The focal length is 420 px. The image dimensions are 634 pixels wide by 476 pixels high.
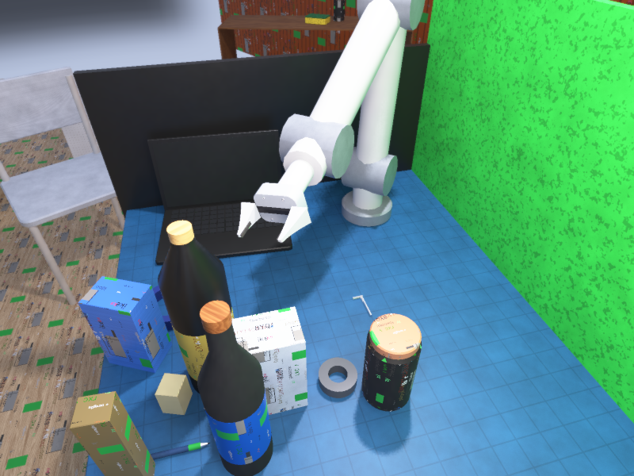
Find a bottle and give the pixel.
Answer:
(234,396)

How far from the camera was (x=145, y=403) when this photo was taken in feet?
2.21

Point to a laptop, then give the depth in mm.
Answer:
(218,189), 1065 mm

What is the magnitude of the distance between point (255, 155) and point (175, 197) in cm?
22.9

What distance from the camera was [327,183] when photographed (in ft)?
3.91

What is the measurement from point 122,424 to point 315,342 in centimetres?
35.4

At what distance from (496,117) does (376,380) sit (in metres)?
0.57

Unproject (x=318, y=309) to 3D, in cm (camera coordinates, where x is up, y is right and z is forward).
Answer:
(-14.0, 0.4, 82.5)

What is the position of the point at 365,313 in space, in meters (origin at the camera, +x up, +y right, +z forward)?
(-0.147, 0.094, 0.817)

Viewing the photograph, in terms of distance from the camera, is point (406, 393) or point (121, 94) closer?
point (406, 393)

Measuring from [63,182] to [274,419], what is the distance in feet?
5.30

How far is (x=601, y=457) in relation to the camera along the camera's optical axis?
0.60 meters

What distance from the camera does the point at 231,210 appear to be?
1.07 m

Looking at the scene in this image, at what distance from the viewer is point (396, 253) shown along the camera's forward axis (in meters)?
0.95

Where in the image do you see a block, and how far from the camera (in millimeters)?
[173,393], 627 millimeters

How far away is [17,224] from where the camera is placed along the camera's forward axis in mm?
2330

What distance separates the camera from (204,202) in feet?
3.54

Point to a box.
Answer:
[127,323]

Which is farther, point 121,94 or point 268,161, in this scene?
point 268,161

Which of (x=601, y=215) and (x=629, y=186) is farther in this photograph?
(x=601, y=215)

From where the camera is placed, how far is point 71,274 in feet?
6.62
